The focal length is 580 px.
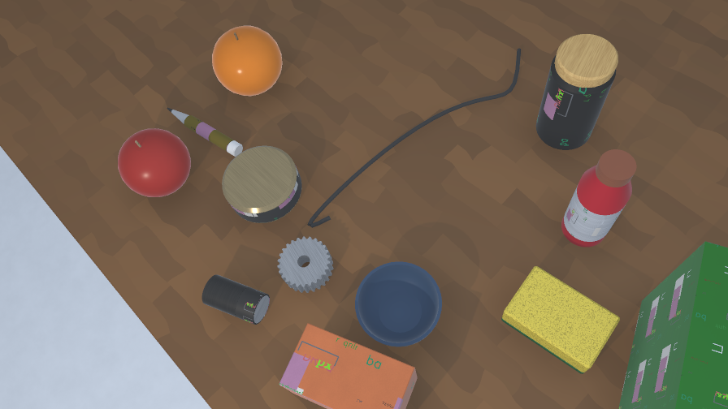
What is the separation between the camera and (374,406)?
501 millimetres

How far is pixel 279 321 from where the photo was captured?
23.80 inches

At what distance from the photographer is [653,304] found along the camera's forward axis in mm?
521

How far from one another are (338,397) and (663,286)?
0.299 metres

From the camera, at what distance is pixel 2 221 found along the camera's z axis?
1.606m

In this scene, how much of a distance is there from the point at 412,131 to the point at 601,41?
223mm

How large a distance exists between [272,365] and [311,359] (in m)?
0.078

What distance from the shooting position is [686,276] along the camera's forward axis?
449 millimetres

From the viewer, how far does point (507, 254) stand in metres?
0.607

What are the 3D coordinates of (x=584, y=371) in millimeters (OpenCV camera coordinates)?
(202, 153, 534)

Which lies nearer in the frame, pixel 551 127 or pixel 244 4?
pixel 551 127

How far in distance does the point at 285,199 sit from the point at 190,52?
0.953ft

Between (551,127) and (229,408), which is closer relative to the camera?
(229,408)

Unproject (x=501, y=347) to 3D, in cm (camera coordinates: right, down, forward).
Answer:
(13.4, 13.9, 56.6)

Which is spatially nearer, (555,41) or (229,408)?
(229,408)

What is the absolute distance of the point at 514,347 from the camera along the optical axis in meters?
0.565

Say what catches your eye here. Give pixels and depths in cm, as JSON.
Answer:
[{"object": "bowl", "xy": [398, 303], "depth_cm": 59.3}, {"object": "sponge", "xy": [560, 320], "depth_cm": 54.0}, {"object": "marker", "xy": [209, 133], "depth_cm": 70.1}, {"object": "gear", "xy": [309, 273], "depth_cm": 60.2}]

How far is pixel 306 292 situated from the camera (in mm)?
613
